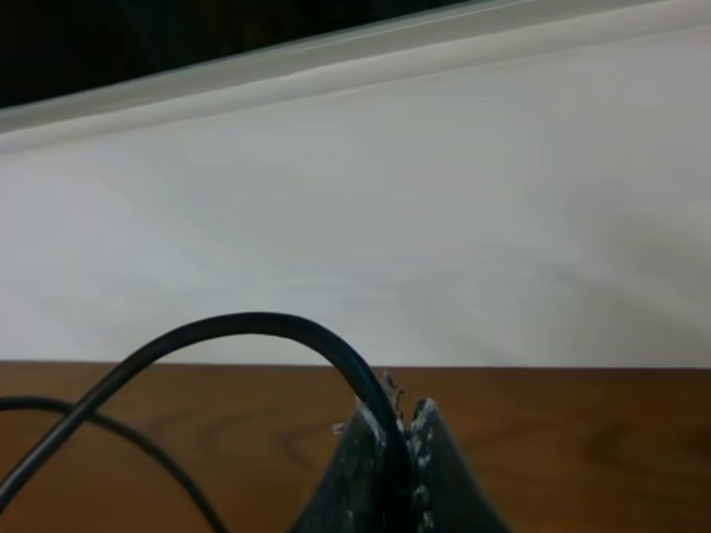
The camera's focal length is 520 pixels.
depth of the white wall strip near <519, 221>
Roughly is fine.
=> 43 centimeters.
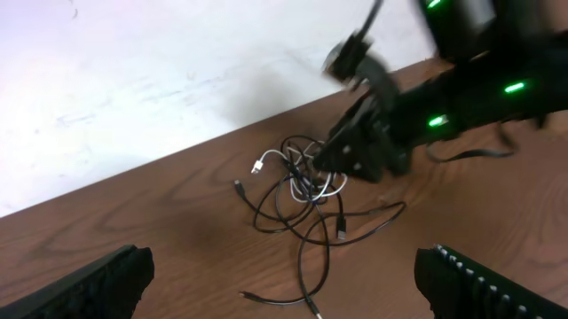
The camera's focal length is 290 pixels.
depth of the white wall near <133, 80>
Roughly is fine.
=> 45 centimeters.
